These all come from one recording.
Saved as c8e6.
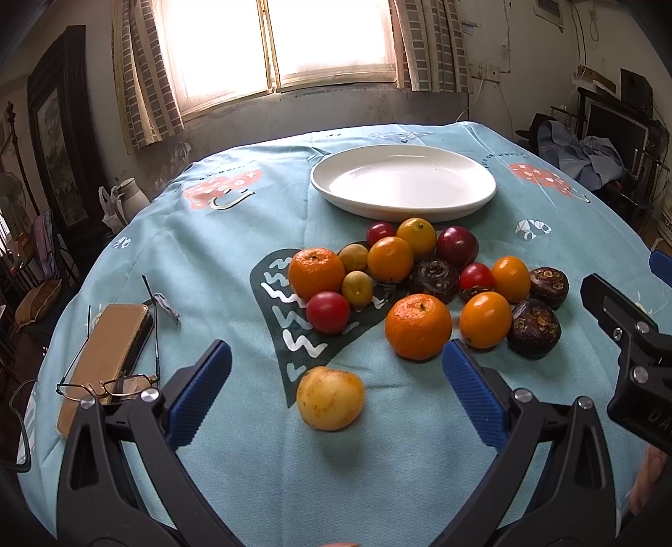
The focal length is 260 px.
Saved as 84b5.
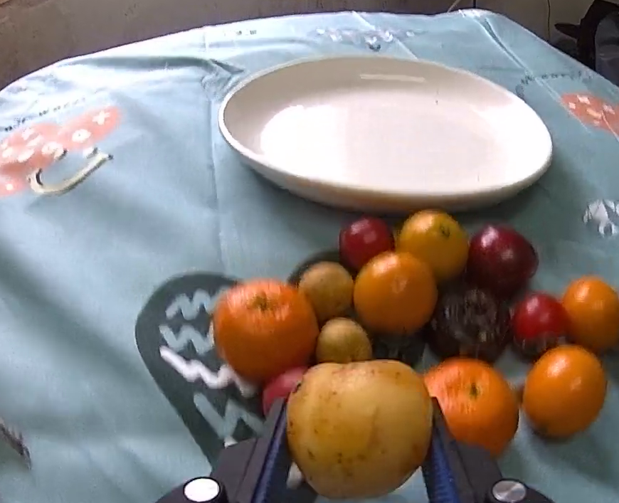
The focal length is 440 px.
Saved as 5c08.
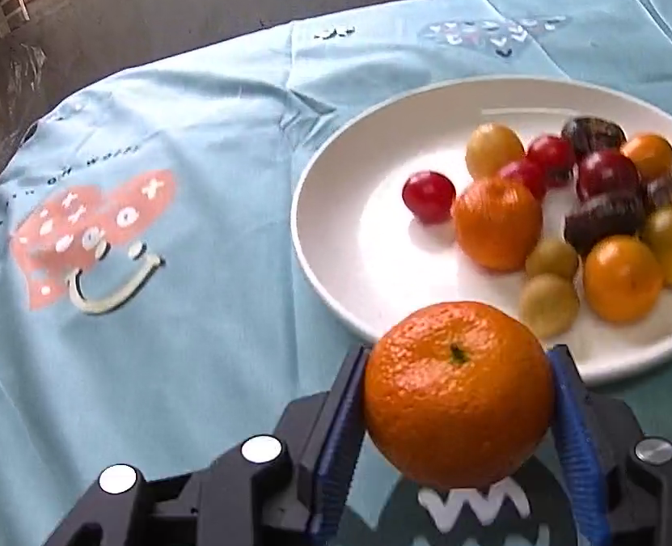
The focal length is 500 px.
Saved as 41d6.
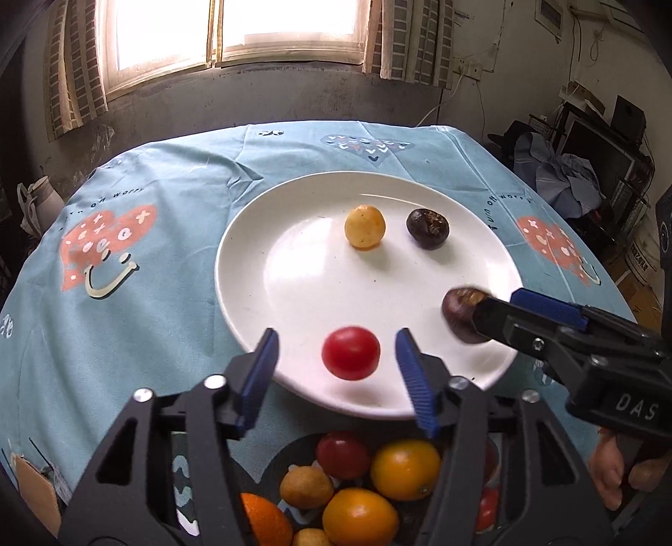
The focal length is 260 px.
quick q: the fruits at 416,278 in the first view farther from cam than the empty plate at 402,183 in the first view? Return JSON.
{"result": false}
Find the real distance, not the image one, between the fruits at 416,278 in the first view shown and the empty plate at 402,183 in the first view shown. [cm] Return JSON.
{"result_cm": 20.6}
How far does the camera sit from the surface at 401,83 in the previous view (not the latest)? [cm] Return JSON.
{"result_cm": 39.3}
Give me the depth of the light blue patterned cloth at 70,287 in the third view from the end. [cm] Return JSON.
{"result_cm": 23.0}
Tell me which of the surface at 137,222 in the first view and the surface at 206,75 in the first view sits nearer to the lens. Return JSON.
{"result": "surface at 137,222 in the first view"}
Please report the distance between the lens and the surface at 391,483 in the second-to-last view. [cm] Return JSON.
{"result_cm": 19.0}
